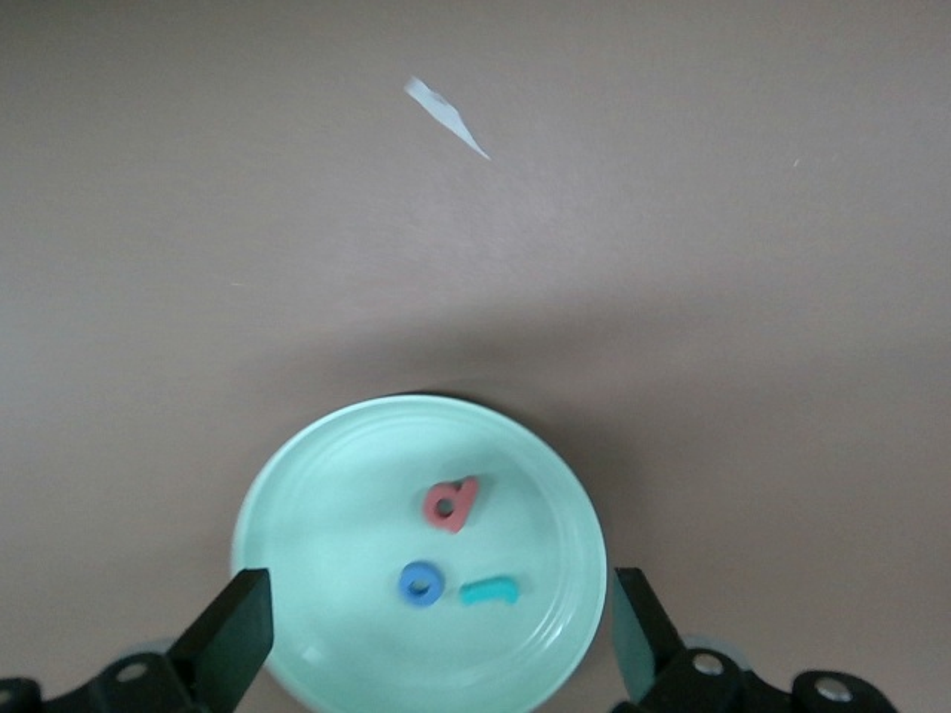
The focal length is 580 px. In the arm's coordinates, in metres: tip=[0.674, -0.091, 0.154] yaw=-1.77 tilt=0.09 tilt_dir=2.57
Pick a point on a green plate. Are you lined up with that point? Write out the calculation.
Green plate: at (297, 490)
Going straight down, the gripper lands at: (469, 434)
Gap right in the image: about -0.094 m
Gap up in the image: about -0.031 m
Image right, in the arm's axes = (cos(yaw), sin(yaw)) = (cos(-1.77), sin(-1.77)) = (-0.198, -0.980)
Image up, in the arm's axes = (-sin(yaw), cos(yaw)) = (0.980, -0.198)
Move = gap right * image right + gap up * image up = -0.094 * (-0.198, -0.980) + (-0.031) * (0.980, -0.198) = (-0.012, 0.098) m
Target = tip + move = (0.674, -0.091) + (-0.012, 0.098) = (0.662, 0.007) m
Distance to move = sqrt((-0.012)^2 + 0.098^2) = 0.099 m
Lined up (within 0.02 m)? 0.099 >= 0.02, so no
